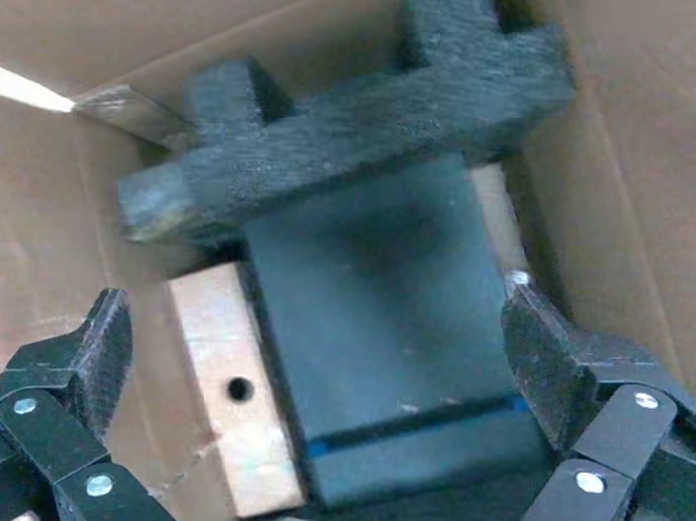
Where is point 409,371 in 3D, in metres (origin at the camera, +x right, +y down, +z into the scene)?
(0.037, 0.070, 0.373)

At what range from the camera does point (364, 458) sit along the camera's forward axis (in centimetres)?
37.4

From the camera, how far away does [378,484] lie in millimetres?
374

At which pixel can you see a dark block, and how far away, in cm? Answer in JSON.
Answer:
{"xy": [380, 336], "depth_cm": 37.3}

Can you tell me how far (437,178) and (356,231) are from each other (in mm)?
58

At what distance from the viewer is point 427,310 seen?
371 millimetres

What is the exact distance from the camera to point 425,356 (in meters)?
0.372

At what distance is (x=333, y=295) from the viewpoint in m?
0.371

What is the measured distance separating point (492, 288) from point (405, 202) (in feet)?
0.246

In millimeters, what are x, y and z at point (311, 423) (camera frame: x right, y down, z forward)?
(-25, 107, 378)

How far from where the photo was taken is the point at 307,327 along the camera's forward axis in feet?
1.225

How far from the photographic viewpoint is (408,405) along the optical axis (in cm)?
37.5

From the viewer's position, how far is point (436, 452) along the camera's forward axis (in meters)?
0.372
